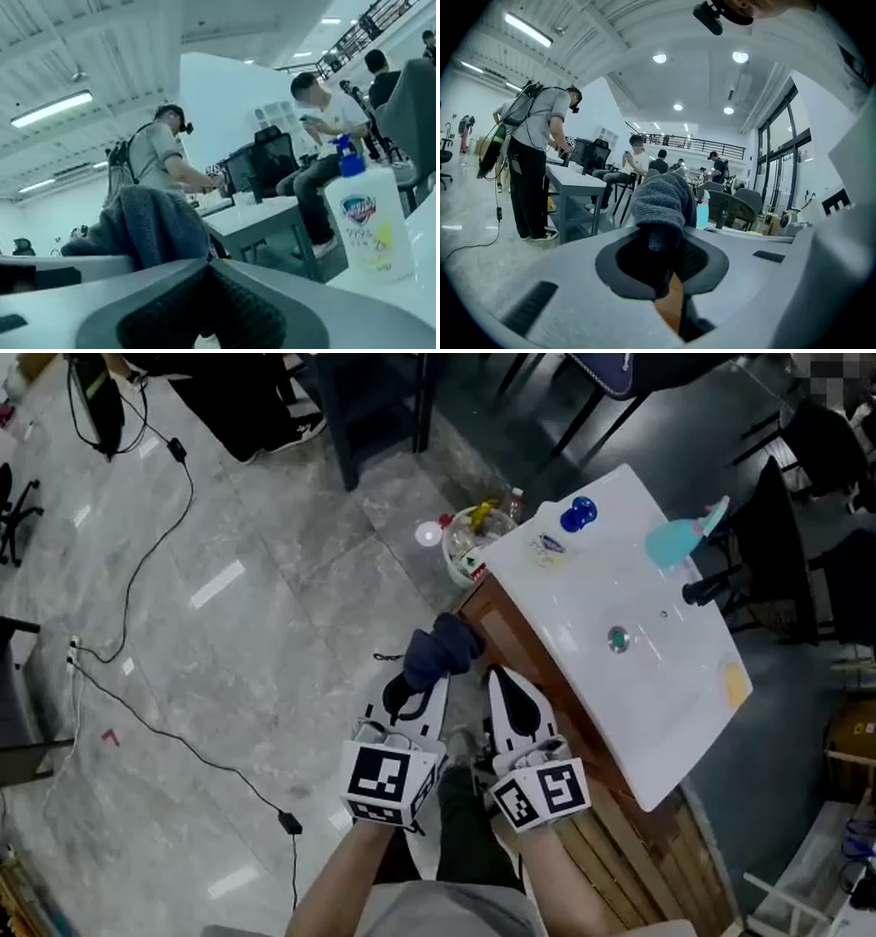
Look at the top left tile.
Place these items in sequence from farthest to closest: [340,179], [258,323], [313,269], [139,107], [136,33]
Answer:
1. [139,107]
2. [136,33]
3. [313,269]
4. [340,179]
5. [258,323]

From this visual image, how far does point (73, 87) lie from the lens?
7.712 ft

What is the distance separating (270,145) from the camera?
2.52 meters

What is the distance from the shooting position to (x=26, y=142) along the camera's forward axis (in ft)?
9.26

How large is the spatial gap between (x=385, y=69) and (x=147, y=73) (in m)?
2.95

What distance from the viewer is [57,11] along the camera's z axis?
1259 mm

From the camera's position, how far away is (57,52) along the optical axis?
1.71 meters

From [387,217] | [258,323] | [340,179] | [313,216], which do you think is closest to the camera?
[258,323]

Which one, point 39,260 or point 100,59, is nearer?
point 39,260

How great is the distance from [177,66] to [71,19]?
1.42 metres

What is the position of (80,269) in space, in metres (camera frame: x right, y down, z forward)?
(-0.076, 0.054, 0.098)

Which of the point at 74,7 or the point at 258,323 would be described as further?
the point at 74,7

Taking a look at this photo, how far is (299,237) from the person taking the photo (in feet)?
3.17

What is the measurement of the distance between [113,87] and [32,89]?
1.13 metres

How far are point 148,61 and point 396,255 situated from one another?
10.038 ft

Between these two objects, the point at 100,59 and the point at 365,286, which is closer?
the point at 365,286

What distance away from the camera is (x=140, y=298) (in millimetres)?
67

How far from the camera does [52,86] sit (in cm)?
213.1

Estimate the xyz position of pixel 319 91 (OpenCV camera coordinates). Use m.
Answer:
(0.718, -0.579, 1.318)

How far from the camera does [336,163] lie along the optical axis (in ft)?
4.07

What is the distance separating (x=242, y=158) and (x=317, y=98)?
4.731 ft

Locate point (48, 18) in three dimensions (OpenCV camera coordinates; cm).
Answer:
(-155.0, -139.8, 125.7)

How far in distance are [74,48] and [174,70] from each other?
1.32m
